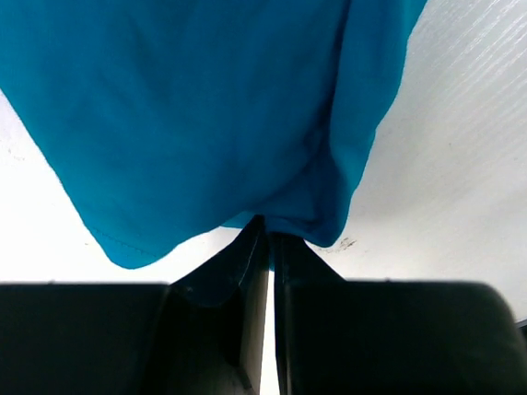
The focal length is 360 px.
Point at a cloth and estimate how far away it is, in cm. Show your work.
Position in the image: (195, 91)
Edges: (16, 110), (387, 110)
Apparent size = 387 − 16 = 371 px
Actual size ≈ 10.4 cm
Distance = focal length × actual size / apparent size = 360 × 10.4 / 371 = 10.1 cm
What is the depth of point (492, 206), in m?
0.140
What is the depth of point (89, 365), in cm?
2.9
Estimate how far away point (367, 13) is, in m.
0.084
